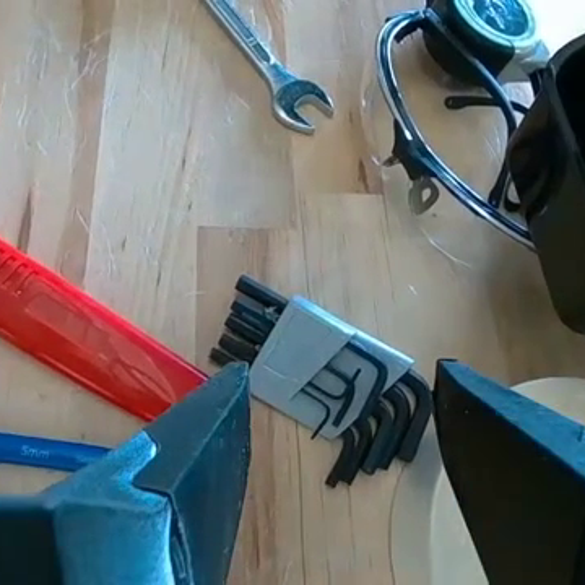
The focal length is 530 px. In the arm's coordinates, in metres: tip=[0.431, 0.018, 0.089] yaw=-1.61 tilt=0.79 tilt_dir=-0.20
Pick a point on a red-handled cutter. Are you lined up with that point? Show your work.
Red-handled cutter: at (20, 311)
Spot straight below the gripper: (283, 449)
Error right in the picture ≈ -0.098 m
Error up in the picture ≈ 0.042 m
Picture right, in the arm's axes = (cos(yaw), sin(yaw)) = (cos(-1.61), sin(-1.61)) = (-0.039, -0.999)
Picture up, in the arm's axes = (-sin(yaw), cos(yaw)) = (0.999, -0.039)
Move = error right × picture right + error up × picture up = -0.098 × (-0.039, -0.999) + 0.042 × (0.999, -0.039) = (0.046, 0.096) m
Goal = tip + move = (0.431, 0.018) + (0.046, 0.096) = (0.477, 0.114) m
Length of the move = √(0.046² + 0.096²) = 0.106 m
Lined up (within 0.02 m)? 0.106 ≥ 0.02, so no
